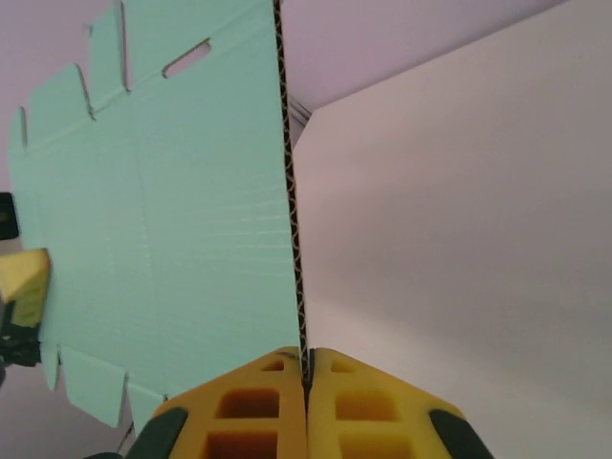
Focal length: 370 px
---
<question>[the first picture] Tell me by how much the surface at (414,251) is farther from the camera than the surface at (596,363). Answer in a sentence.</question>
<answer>Behind the surface at (596,363), at a greater camera distance, sits the surface at (414,251), by 17.8 cm.</answer>
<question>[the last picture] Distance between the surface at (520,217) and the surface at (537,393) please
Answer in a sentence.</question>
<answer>distance from the surface at (520,217) to the surface at (537,393) is roughly 15.6 cm</answer>
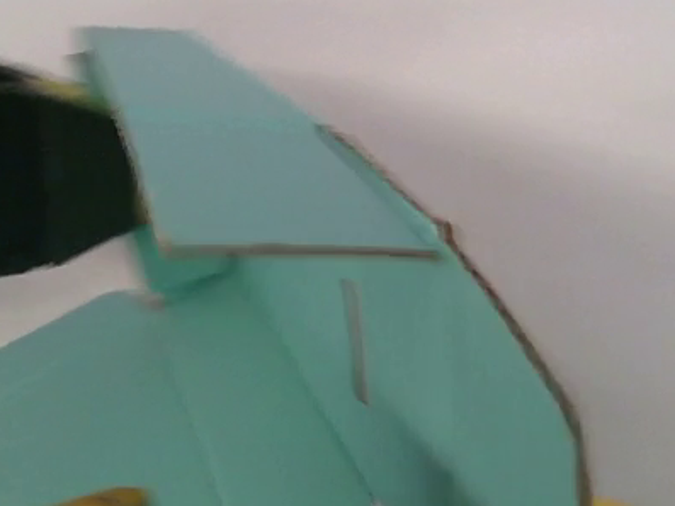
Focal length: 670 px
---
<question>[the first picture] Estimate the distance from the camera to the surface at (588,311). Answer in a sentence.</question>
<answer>As far as I can tell, the surface at (588,311) is 26.7 cm from the camera.</answer>
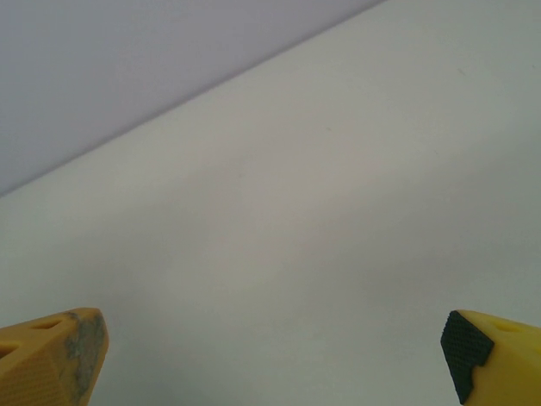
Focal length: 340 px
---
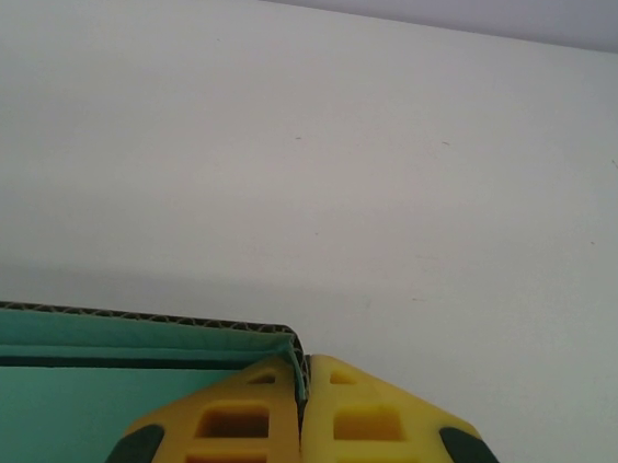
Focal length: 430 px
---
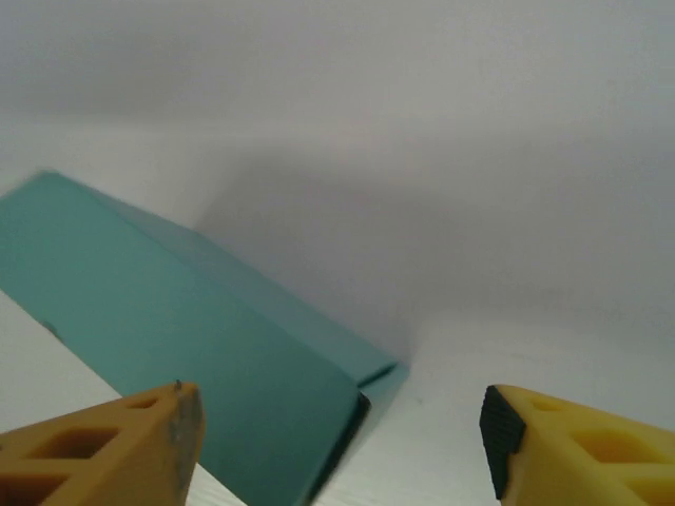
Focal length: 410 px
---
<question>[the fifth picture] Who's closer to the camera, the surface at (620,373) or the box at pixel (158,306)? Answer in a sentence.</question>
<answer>Measured from the camera, the closer of the surface at (620,373) and the box at pixel (158,306) is the box at pixel (158,306).</answer>
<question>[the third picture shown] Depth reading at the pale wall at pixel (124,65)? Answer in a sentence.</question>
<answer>The pale wall at pixel (124,65) sits 55.9 cm from the camera.</answer>
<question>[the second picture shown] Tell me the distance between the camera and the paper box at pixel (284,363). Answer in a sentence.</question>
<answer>The camera sees the paper box at pixel (284,363) at a depth of 27.5 cm.</answer>
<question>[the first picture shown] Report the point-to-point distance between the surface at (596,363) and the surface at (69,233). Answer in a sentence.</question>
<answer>The straight-line distance between the surface at (596,363) and the surface at (69,233) is 35.0 cm.</answer>
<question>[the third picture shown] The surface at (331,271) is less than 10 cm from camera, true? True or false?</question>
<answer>False.</answer>
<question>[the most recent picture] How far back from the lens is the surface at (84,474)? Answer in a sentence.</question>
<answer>The camera depth at the surface at (84,474) is 5.8 cm.</answer>
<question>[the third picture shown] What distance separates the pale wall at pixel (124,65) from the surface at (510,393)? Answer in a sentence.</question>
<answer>A string stretched from the pale wall at pixel (124,65) to the surface at (510,393) would measure 63.2 cm.</answer>
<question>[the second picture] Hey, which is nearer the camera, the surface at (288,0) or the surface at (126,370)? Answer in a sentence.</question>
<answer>Of the surface at (288,0) and the surface at (126,370), the lower depth value goes to the surface at (126,370).</answer>
